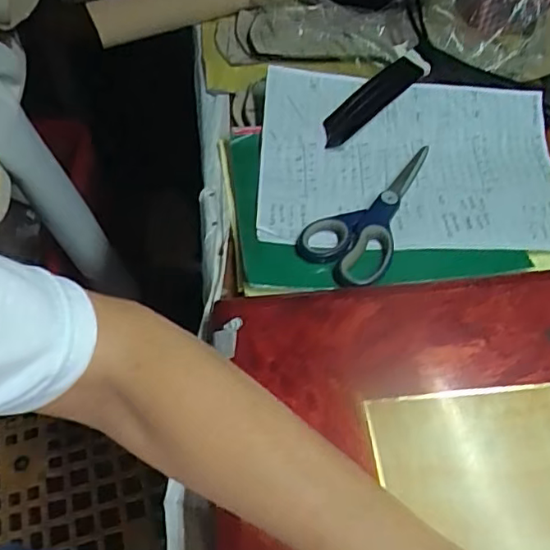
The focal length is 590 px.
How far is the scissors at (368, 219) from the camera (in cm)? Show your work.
Edges: (295, 247), (427, 156)
Actual span across the line of sight ≈ 15.0 cm
Span in the image = √((427 − 295)² + (247 − 156)²) = 160 px
Depth = focal length × actual span / span in the image = 590 × 15.0 / 160 = 55.3 cm
